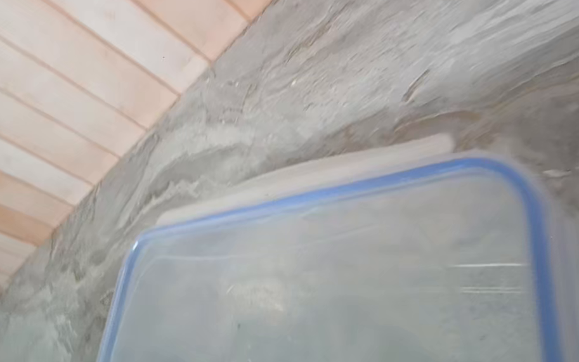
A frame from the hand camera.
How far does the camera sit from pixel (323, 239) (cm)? Depth: 29.0 cm.
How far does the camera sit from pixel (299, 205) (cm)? Depth: 31.8 cm.
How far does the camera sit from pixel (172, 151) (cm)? Depth: 49.6 cm.
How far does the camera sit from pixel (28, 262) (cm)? Depth: 74.0 cm.
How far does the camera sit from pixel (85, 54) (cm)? Depth: 51.3 cm.
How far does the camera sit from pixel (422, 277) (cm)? Depth: 23.6 cm.
